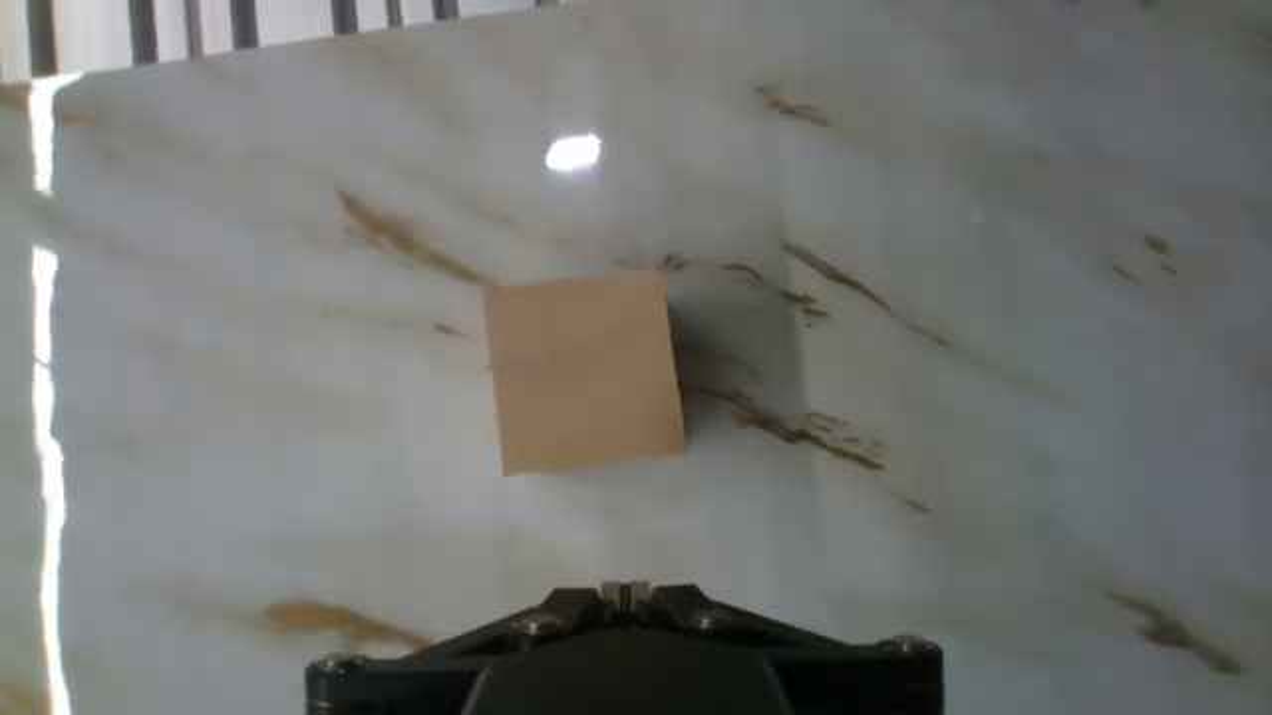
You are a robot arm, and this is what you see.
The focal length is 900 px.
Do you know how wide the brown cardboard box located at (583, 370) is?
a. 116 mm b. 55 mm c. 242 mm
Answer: b
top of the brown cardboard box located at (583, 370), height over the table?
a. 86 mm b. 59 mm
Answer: b
